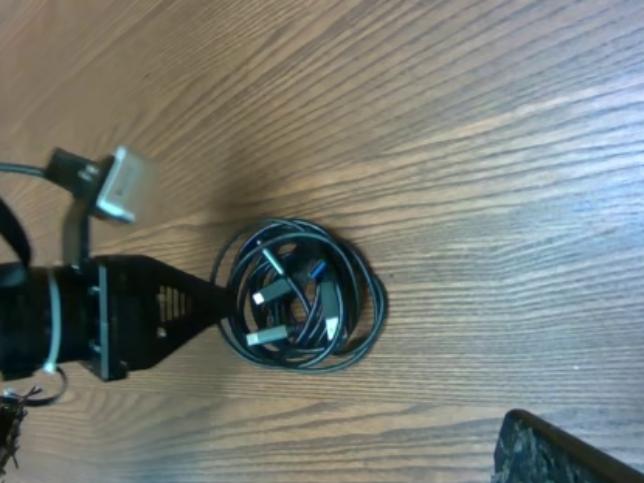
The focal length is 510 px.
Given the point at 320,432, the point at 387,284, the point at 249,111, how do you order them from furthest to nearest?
the point at 249,111 → the point at 320,432 → the point at 387,284

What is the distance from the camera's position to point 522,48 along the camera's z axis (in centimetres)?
29.1

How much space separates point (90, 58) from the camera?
0.541 meters

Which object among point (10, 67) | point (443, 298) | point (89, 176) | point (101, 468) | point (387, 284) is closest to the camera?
point (89, 176)

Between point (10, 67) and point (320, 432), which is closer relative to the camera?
point (320, 432)

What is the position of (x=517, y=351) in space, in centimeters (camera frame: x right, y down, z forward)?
(10.6, 6.1, 29.3)

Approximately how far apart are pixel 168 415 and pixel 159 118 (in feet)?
0.937

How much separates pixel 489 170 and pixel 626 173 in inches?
2.52

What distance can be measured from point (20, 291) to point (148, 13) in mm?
349

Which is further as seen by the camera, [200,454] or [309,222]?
[200,454]

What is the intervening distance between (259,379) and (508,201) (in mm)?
227

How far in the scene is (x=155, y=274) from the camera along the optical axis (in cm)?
27.3

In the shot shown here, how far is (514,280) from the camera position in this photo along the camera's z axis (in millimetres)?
294

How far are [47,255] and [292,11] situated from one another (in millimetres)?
440

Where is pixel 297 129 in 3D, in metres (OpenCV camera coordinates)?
(-0.020, -0.083, 0.378)

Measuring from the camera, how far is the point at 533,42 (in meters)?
0.288

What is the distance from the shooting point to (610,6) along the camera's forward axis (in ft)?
0.882

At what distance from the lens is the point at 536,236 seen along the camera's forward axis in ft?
0.944

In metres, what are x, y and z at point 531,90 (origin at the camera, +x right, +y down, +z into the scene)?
(0.111, -0.081, 0.289)

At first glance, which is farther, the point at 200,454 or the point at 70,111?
the point at 70,111

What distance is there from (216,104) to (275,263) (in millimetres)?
159

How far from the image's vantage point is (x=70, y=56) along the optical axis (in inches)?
22.30

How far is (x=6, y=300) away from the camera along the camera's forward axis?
234 mm
